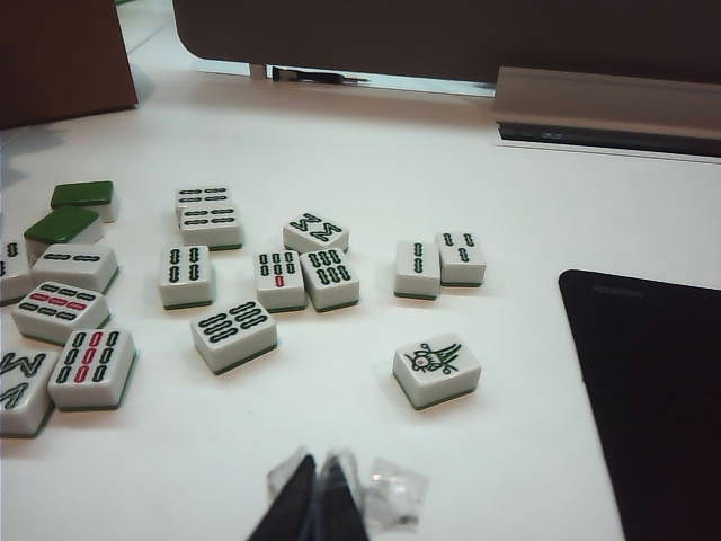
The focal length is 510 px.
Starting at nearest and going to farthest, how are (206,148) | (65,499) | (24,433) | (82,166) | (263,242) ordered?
(65,499) < (24,433) < (263,242) < (82,166) < (206,148)

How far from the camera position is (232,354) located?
308 mm

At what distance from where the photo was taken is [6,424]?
262 millimetres

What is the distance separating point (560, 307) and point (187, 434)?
0.269 meters

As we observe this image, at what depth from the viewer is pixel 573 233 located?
0.461 metres

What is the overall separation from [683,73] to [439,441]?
0.649 meters

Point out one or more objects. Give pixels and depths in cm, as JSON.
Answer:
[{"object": "black mat", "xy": [664, 383], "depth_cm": 32.6}, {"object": "loose tiles", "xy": [234, 335], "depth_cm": 30.7}]

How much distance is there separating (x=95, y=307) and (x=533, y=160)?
45.9 cm

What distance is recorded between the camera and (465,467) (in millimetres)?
273

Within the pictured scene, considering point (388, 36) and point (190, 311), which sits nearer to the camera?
point (190, 311)

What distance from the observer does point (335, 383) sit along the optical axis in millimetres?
311

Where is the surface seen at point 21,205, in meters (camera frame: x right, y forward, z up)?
(-0.299, 0.442, 0.057)

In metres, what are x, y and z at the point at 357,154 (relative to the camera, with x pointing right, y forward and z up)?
(-0.014, 0.556, 0.127)

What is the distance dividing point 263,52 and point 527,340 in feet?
1.776

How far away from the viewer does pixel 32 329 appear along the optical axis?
1.038 feet

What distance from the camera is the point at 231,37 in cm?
68.0

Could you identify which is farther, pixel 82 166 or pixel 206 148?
pixel 206 148

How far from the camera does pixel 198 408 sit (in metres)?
0.291
